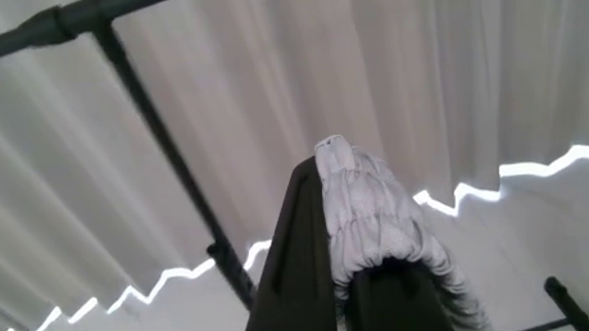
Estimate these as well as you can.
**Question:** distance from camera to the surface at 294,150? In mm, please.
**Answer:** roughly 1372 millimeters

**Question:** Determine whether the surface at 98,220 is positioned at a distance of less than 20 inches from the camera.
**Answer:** nope

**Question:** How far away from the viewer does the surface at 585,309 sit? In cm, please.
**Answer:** roughly 114 centimeters

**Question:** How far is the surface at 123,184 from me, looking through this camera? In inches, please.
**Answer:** roughly 53 inches

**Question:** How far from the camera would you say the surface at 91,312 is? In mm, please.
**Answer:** roughly 1630 millimeters

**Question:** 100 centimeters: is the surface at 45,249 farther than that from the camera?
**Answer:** yep

